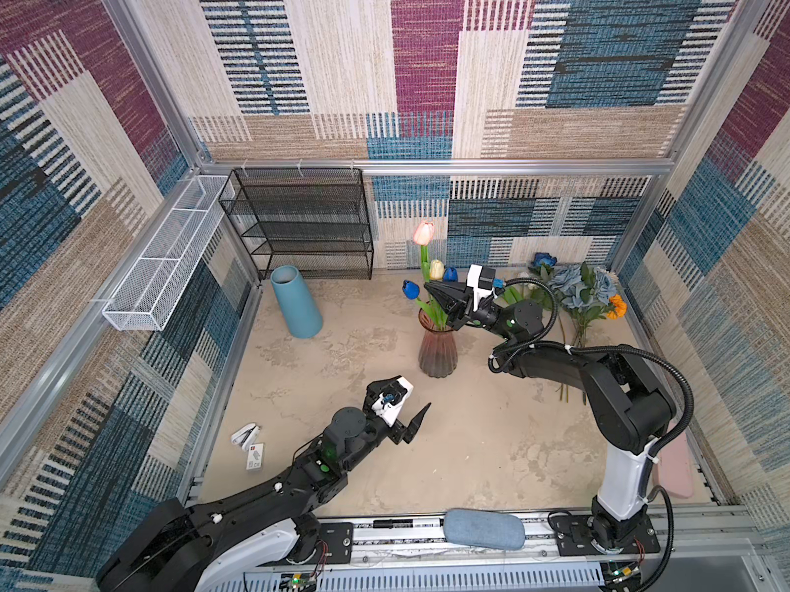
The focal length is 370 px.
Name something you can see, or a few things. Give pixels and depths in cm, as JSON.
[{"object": "white wire mesh basket", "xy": [140, 301], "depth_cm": 70.8}, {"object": "blue-grey oval pad", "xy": [468, 527], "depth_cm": 73.9}, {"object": "small white paper tags", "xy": [246, 437], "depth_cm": 86.0}, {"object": "black wire shelf rack", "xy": [314, 221], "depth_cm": 112.2}, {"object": "teal cylindrical vase", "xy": [303, 319], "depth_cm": 104.9}, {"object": "orange artificial flower", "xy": [620, 307], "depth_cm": 109.7}]
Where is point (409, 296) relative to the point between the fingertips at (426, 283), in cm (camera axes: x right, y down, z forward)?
-3.7, 2.5, 6.6
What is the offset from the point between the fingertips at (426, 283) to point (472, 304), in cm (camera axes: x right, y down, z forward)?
8.9, 4.2, -2.3
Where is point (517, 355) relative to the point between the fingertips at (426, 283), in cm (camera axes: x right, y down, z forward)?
17.4, 14.1, -3.5
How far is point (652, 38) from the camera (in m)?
0.78
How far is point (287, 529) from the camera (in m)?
0.61
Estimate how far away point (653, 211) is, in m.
1.08
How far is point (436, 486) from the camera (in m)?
0.83
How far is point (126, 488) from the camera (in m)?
0.71
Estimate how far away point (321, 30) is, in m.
0.74
